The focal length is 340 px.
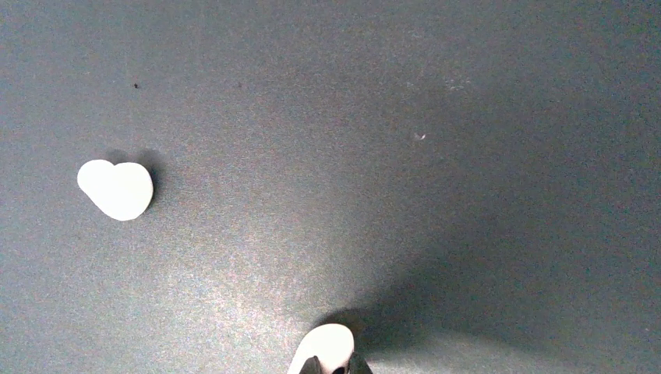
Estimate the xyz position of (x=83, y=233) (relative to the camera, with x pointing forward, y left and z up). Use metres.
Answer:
(0.139, 0.101, -0.019)

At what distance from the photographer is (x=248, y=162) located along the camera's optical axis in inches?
4.69

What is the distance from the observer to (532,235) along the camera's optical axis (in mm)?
100

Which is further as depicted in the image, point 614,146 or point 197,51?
point 197,51

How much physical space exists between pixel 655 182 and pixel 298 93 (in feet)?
0.348

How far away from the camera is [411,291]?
110 millimetres

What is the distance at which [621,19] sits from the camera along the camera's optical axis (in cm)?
9.0

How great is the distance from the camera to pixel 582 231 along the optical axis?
9.7cm

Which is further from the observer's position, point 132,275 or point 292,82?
point 132,275

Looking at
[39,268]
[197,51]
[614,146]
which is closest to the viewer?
[614,146]

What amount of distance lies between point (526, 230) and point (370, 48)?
7.3 centimetres

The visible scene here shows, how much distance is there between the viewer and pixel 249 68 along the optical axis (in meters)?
0.116

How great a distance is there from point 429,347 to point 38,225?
6.54 inches

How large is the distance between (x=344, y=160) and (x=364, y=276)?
0.130 ft

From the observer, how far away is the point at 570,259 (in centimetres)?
9.8

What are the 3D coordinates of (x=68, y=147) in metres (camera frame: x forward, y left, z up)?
(0.137, 0.106, 0.017)

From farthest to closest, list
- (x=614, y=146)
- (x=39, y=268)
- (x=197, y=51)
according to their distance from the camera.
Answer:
1. (x=39, y=268)
2. (x=197, y=51)
3. (x=614, y=146)

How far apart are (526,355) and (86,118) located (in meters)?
0.179

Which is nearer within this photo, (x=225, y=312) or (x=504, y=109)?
(x=504, y=109)

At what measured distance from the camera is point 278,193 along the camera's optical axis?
11.7 cm

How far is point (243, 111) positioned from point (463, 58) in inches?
2.87

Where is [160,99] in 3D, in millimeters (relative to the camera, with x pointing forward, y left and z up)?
(125, 62, 33)

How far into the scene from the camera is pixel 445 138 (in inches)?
4.06
